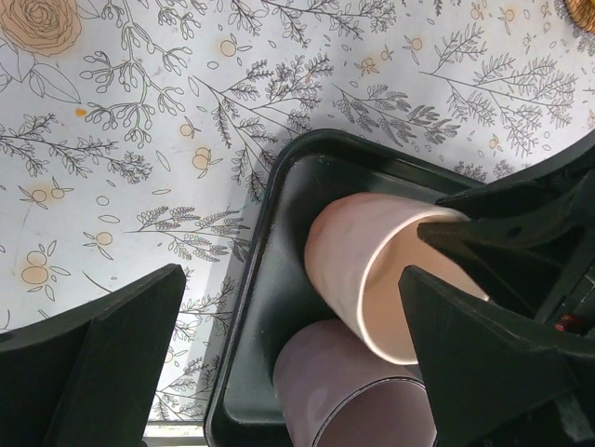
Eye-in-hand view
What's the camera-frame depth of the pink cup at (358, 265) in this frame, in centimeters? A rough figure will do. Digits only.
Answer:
18
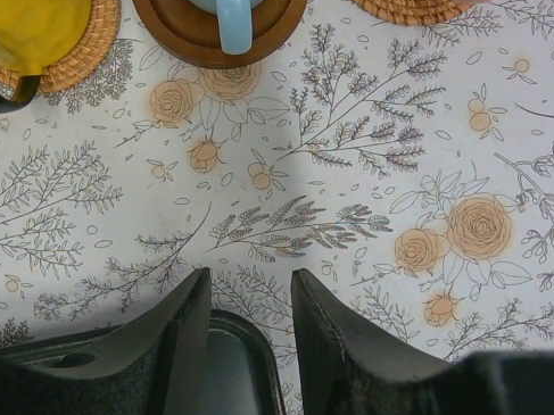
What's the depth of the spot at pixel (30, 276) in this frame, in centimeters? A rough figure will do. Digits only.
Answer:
27
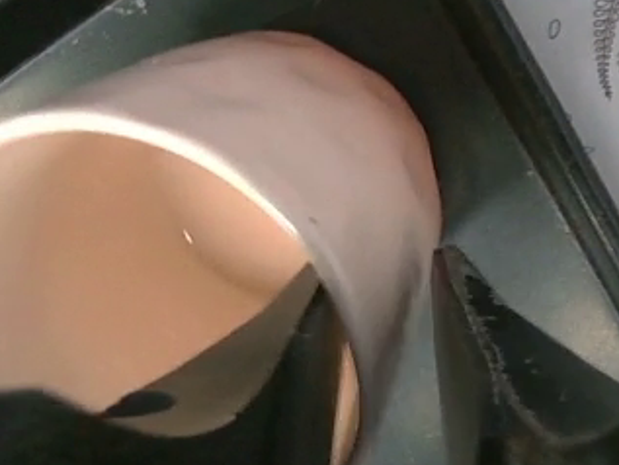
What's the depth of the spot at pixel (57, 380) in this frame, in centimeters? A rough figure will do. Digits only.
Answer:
17
